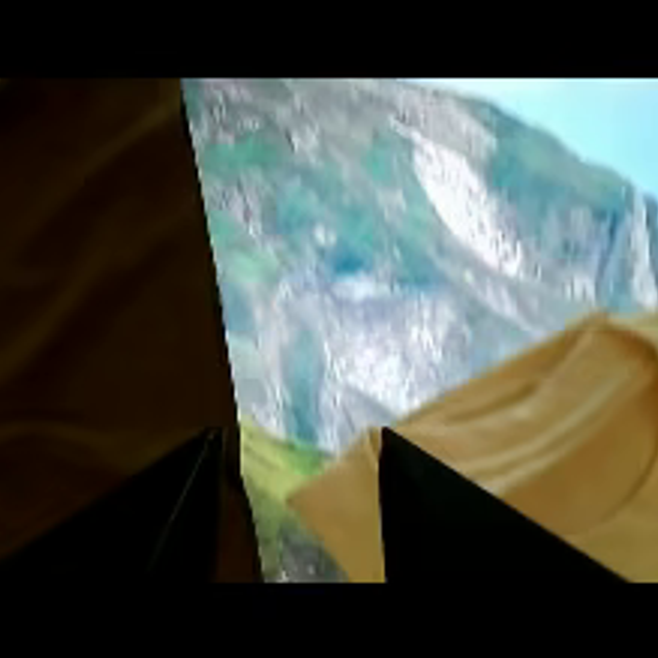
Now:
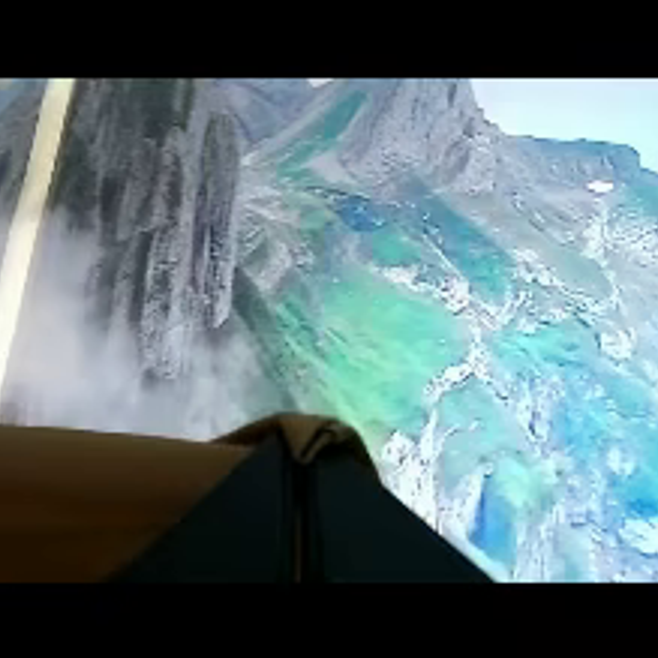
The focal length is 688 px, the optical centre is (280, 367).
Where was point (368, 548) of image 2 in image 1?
on the gripper
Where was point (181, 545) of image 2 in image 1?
on the gripper
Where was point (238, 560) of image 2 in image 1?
on the gripper
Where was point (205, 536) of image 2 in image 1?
on the gripper
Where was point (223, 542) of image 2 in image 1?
on the gripper
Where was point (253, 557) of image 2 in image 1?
on the gripper
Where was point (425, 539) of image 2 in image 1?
on the gripper
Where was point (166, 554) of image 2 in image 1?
on the gripper
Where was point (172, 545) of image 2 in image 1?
on the gripper
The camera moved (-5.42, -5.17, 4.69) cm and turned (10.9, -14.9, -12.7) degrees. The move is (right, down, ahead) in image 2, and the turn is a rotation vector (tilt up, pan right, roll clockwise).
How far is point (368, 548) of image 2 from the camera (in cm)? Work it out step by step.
Match in image 1: it moves with the camera, so can't triangulate
Estimated depth ≈ 10.6 cm
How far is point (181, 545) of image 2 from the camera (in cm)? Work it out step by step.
Match in image 1: it moves with the camera, so can't triangulate
Estimated depth ≈ 10.6 cm
